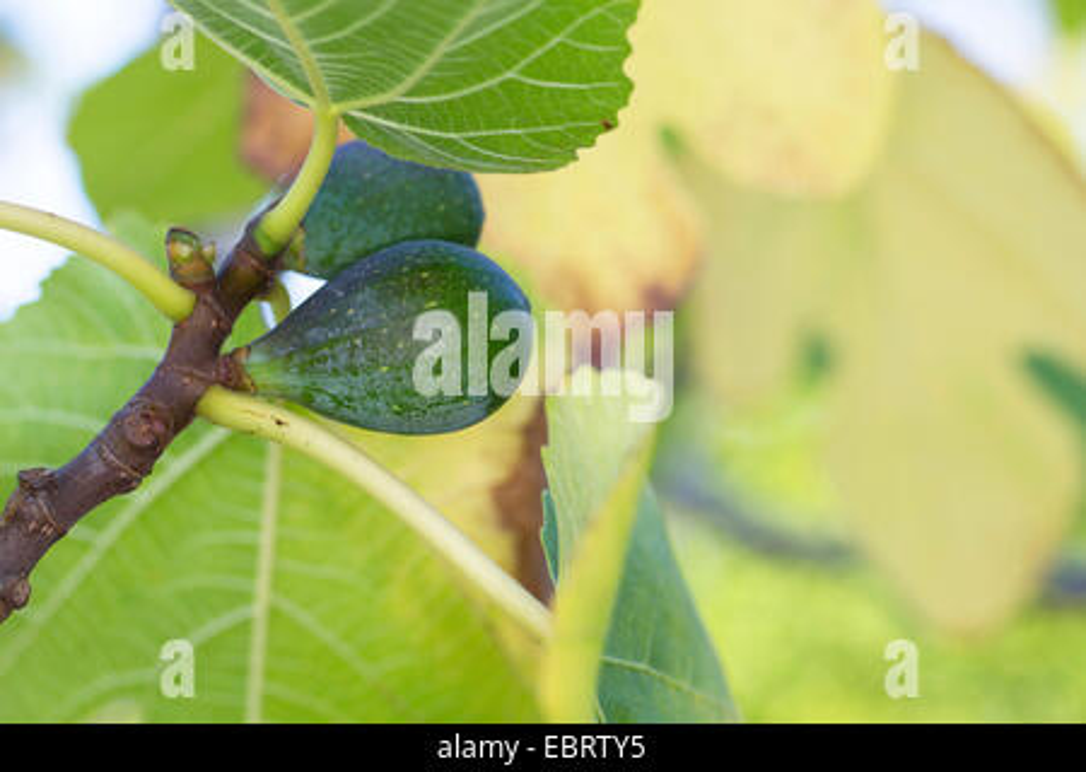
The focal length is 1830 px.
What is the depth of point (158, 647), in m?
0.441
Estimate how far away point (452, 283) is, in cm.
32.6
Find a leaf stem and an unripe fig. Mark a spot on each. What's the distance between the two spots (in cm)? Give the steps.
Leaf stem: pixel (380, 490), depth ≈ 32.8 cm
Unripe fig: pixel (401, 343), depth ≈ 32.5 cm
Offset across the image ≈ 2.7 cm
Depth offset = 32.8 - 32.5 = 0.3 cm
Straight-line distance = √(offset across the image² + depth offset²) = √(2.7² + 0.3²) = 2.7 cm
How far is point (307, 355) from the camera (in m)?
0.331
